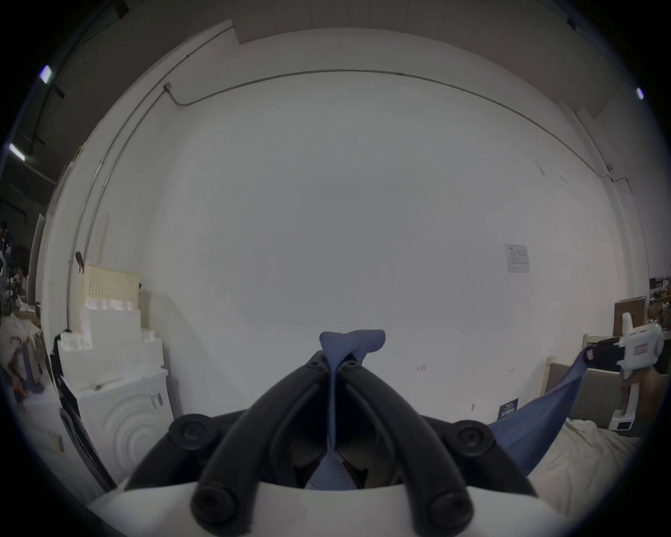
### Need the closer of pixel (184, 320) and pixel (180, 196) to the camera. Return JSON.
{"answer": "pixel (184, 320)"}

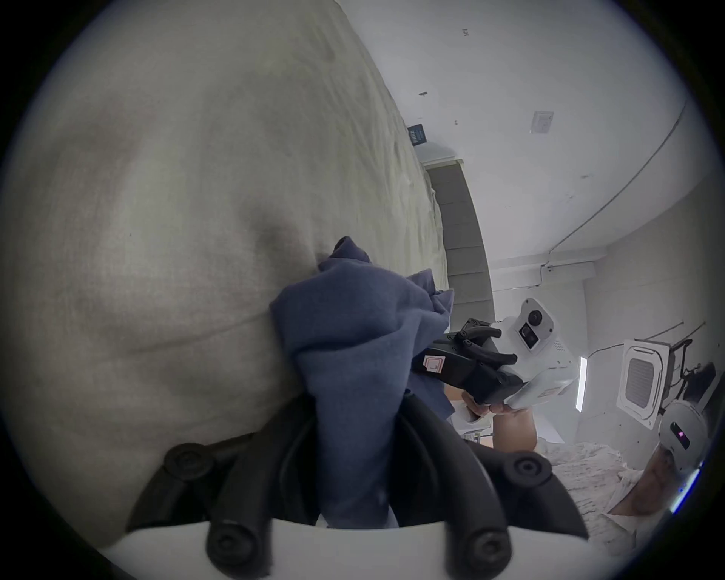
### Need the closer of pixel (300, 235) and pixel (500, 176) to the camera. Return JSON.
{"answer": "pixel (300, 235)"}

